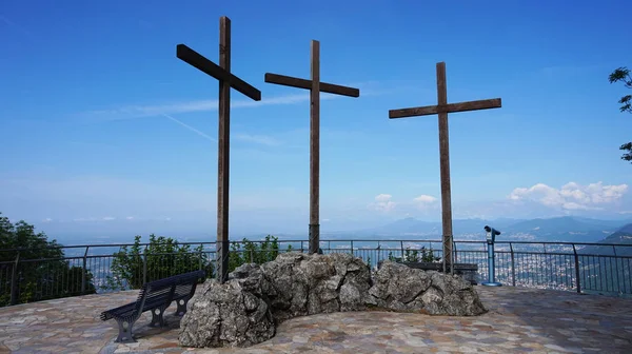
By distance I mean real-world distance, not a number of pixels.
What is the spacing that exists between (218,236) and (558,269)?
9487 millimetres

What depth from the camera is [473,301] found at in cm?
820

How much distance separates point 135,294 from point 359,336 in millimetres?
6917

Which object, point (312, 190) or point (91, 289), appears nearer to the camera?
point (312, 190)

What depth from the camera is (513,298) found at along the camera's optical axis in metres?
9.97

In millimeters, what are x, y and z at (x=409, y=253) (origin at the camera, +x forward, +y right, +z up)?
(14016, 3018, -2472)

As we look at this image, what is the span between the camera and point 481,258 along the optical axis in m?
13.4

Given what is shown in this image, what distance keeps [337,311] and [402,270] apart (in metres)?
1.57

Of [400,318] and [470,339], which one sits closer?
[470,339]

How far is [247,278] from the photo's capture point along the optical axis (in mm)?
6930

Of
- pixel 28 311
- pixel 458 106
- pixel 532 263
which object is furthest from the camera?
pixel 532 263

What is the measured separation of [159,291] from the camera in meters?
6.91

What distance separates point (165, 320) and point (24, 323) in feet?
8.09

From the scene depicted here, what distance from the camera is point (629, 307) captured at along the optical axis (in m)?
8.92

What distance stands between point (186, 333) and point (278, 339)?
1.30 m

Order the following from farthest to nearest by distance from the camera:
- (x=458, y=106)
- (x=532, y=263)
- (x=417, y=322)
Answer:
(x=532, y=263)
(x=458, y=106)
(x=417, y=322)

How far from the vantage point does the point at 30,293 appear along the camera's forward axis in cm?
1192

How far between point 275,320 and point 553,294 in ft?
24.2

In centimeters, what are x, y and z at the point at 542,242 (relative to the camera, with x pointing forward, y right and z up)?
(1142, 599, -174)

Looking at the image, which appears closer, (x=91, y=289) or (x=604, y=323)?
(x=604, y=323)

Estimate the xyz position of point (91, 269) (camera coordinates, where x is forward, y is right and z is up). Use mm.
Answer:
(11375, -5908, -2421)

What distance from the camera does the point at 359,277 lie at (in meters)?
8.77

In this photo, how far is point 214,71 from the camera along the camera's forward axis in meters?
8.37
